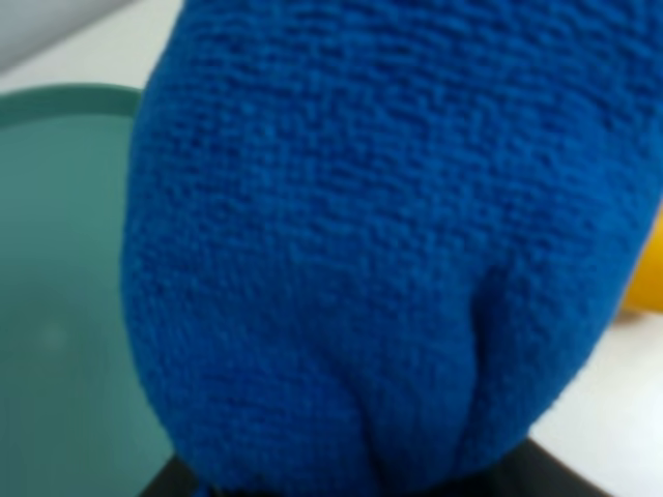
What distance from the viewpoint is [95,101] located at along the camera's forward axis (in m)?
0.290

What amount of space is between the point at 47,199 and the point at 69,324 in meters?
0.059

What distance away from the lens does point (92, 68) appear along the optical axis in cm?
30.7

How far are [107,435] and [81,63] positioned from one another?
176 mm

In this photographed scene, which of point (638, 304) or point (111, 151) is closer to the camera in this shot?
point (638, 304)

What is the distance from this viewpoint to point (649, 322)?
271mm

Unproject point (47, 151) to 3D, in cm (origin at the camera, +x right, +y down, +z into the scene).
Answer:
(-12.9, -4.2, 28.9)

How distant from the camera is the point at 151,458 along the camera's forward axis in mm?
246

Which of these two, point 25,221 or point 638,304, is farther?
point 25,221

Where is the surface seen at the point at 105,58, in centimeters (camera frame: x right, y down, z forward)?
(-10.9, -9.1, 30.9)

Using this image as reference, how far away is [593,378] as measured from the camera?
262 mm

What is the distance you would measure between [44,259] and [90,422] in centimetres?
7.4

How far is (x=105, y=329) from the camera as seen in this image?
26.5 centimetres

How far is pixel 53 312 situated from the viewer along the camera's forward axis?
267 millimetres

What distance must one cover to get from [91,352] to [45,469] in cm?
4.7

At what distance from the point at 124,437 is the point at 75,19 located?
0.669 feet

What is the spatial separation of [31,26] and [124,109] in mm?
75

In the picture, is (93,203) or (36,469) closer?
(36,469)

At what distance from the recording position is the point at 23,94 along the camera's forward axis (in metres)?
0.290

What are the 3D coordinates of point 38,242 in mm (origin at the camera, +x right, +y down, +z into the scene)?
(-127, -1, 277)

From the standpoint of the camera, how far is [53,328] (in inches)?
10.44
